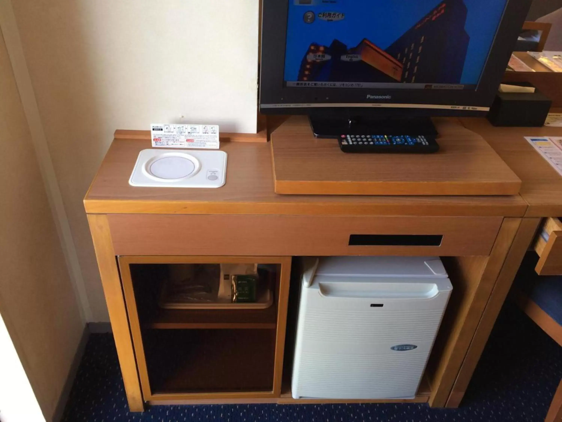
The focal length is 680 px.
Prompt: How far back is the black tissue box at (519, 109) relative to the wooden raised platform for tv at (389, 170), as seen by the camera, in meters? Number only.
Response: 0.24

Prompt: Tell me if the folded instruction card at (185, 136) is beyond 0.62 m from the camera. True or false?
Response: True.

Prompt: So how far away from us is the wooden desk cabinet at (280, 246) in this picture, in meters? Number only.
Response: 1.42

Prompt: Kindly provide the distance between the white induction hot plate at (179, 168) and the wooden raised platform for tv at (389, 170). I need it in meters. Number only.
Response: 0.44

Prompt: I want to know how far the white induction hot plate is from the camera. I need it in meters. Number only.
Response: 1.45

